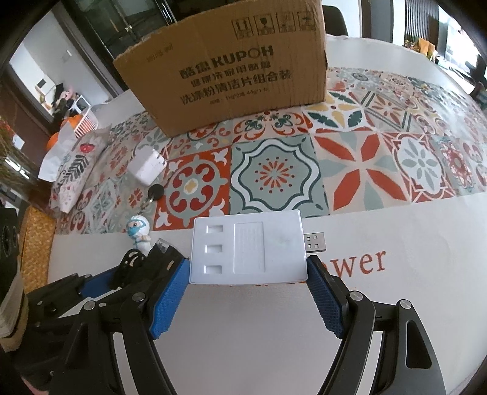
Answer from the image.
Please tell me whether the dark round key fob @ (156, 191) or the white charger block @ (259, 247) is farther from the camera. dark round key fob
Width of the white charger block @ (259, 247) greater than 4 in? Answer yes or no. no
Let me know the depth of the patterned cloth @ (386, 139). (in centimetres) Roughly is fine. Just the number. 17
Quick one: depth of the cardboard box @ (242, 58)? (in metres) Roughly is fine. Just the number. 0.15
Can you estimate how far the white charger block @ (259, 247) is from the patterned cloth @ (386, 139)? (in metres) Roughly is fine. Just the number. 0.20
